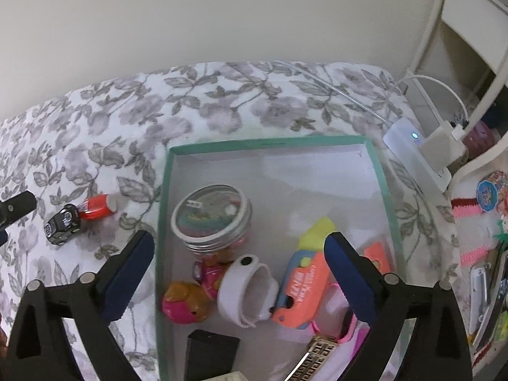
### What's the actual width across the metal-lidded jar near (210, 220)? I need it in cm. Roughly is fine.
Edge to edge, the metal-lidded jar near (210, 220) spans 6 centimeters.

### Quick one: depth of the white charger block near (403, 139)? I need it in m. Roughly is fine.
The estimated depth of the white charger block near (403, 139) from the camera is 0.22 meters.

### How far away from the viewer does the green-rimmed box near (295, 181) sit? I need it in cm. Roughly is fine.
The distance from the camera to the green-rimmed box near (295, 181) is 23 centimeters.

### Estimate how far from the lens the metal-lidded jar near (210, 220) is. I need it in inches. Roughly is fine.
The metal-lidded jar near (210, 220) has a depth from the camera of 7 inches.

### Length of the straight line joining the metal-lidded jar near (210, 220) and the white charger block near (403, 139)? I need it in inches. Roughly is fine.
A straight line from the metal-lidded jar near (210, 220) to the white charger block near (403, 139) would be 10 inches long.

